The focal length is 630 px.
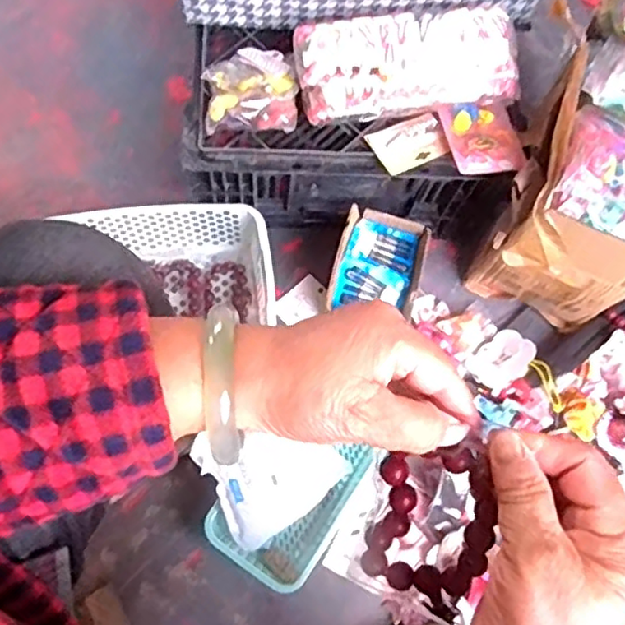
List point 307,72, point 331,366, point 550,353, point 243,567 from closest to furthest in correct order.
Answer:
point 331,366 < point 307,72 < point 243,567 < point 550,353

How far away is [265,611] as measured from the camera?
0.732 m

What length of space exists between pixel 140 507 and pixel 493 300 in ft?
1.711

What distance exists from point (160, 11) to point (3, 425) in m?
0.858

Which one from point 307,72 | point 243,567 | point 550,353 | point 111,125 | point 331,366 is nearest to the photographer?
point 331,366

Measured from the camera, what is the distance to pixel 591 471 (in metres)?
0.271

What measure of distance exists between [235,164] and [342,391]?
19.09 inches

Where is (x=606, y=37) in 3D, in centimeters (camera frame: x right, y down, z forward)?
(30.5, -28.5, 65.7)

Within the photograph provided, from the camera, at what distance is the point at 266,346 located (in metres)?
0.283

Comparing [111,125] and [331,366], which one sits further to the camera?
[111,125]

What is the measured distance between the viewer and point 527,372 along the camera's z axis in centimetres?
79.9

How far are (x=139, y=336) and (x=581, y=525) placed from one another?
7.93 inches

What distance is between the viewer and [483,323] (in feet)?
2.744

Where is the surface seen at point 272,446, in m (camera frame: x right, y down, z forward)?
(-0.041, 0.140, 0.658)

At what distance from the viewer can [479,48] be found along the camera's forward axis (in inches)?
25.95

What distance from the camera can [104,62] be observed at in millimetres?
947

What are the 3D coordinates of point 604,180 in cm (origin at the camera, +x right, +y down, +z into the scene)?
(27.5, -12.4, 59.6)

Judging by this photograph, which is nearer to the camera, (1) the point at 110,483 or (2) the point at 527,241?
(1) the point at 110,483

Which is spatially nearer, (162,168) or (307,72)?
(307,72)

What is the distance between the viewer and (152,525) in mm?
748

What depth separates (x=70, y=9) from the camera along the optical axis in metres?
0.969

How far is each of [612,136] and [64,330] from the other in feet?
1.771

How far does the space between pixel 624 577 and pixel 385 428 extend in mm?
109
